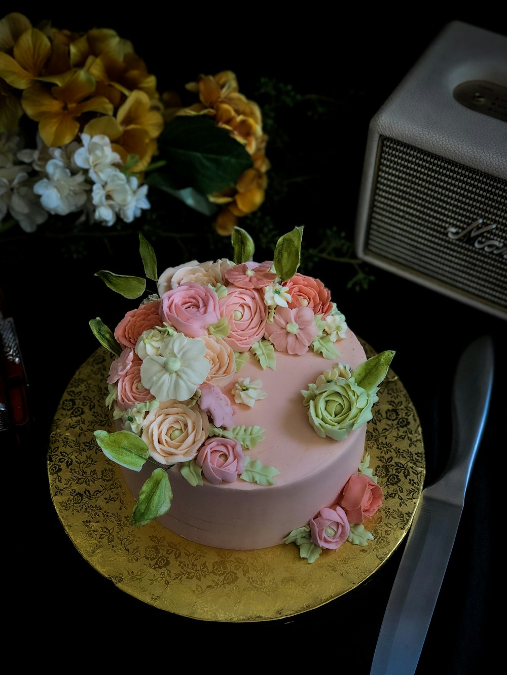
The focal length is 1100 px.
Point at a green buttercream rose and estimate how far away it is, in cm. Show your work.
Location: (339, 407)
Edge pixels: (309, 418), (376, 395)
Apparent size = sqrt((376 - 309)^2 + (418 - 395)^2) = 71 px
Real size: about 4.5 cm
Depth = focal length * real size / apparent size = 1100 * 4.5 / 71 = 69.7 cm
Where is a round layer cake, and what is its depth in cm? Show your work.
Location: (279, 451)
Edge pixels: (200, 542), (364, 352)
Apparent size = sqrt((364 - 200)^2 + (542 - 352)^2) = 251 px
Real size: about 16.4 cm
Depth = focal length * real size / apparent size = 1100 * 16.4 / 251 = 71.9 cm
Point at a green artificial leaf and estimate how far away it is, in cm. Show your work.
Location: (200, 155)
Edge pixels: (158, 146), (250, 167)
Apparent size = sqrt((250 - 158)^2 + (167 - 146)^2) = 94 px
Real size: about 7.6 cm
Depth = focal length * real size / apparent size = 1100 * 7.6 / 94 = 88.9 cm
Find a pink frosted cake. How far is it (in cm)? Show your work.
Location: (245, 406)
Edge pixels: (145, 241), (310, 560)
Apparent size = sqrt((310 - 145)^2 + (560 - 241)^2) = 359 px
Real size: about 23.3 cm
Depth = focal length * real size / apparent size = 1100 * 23.3 / 359 = 71.4 cm
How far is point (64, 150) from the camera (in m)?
0.833
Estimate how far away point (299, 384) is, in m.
0.734
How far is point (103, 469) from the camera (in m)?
0.777
